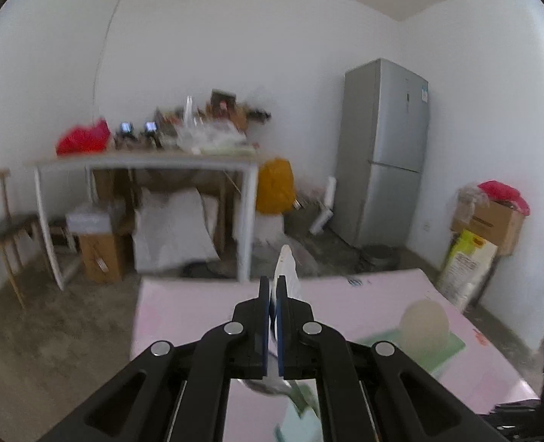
1. The fridge @ (386, 151) — depth?
(A) 5.3 ft (B) 10.3 ft
A
2. Find the depth of the point at (296, 144).
(A) 6.7 ft (B) 3.8 ft
A
3. Determine the distance from the fridge @ (386, 151) to the point at (229, 60).
(A) 5.1 ft (B) 2.9 ft (C) 1.6 ft (D) 0.9 ft
A
4. Given the point at (229, 60) and the cluttered white table @ (146, 163), return the one closer to the camera.
(A) the point at (229, 60) (B) the cluttered white table @ (146, 163)
B
5. Find the depth of the point at (237, 26).
(A) 9.3 ft (B) 5.3 ft
B
6. The point at (153, 309) is how far from the camera?
(A) 1.2 ft (B) 1.8 ft
A
7. i need the depth for the point at (121, 101)
(A) 5.4 ft (B) 3.9 ft
A
